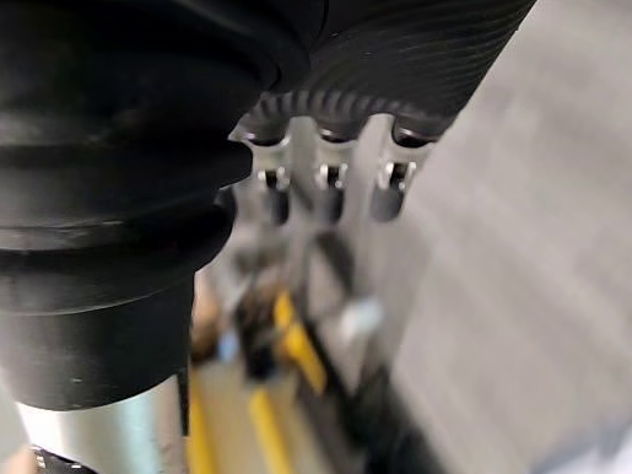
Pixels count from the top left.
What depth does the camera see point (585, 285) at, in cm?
The depth is 77 cm.
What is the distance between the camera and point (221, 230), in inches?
I'd estimate 3 in.
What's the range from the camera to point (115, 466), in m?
0.13 m.
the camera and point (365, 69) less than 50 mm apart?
no
